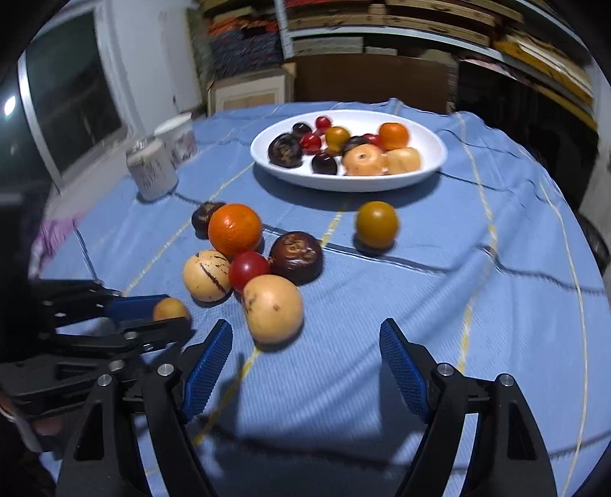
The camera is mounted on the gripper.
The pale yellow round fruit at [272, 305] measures 1.3 inches across.
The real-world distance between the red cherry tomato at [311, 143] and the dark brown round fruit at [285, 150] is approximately 1.7 inches.
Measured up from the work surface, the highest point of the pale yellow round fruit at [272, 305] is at 1.4 inches.
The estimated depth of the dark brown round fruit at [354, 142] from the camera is 10.0 inches.
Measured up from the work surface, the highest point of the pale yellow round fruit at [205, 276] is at 1.2 inches.
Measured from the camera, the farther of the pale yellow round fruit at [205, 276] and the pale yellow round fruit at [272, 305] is the pale yellow round fruit at [205, 276].
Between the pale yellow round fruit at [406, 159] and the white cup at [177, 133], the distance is 13.7 inches.
